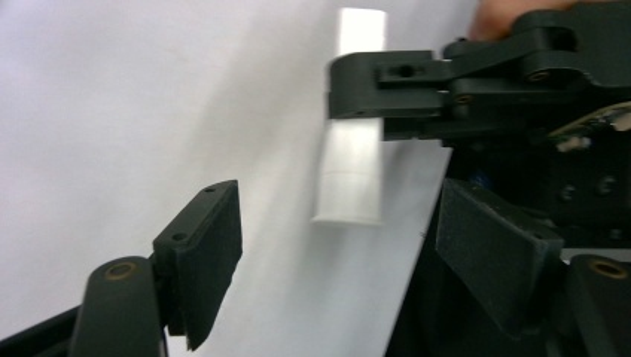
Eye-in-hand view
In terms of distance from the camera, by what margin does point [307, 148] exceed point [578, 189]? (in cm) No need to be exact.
Around 6cm.
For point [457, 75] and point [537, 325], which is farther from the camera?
Point [457, 75].
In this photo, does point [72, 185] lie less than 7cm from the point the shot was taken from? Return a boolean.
False
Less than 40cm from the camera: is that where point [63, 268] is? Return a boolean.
True
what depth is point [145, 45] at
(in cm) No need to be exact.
Around 18cm.
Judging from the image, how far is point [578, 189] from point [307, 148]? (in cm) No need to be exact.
Around 14cm.
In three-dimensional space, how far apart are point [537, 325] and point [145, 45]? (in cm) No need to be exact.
Around 21cm.
